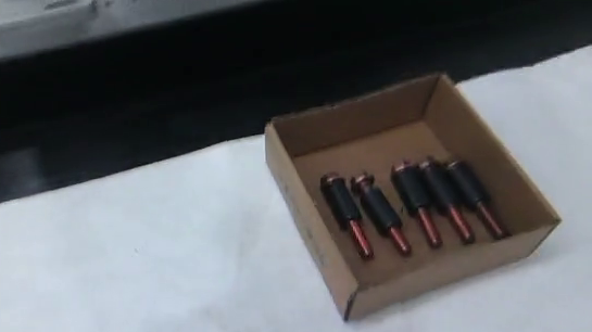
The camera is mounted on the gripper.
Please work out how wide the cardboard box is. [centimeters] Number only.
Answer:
16.9
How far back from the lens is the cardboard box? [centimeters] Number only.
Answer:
36.8
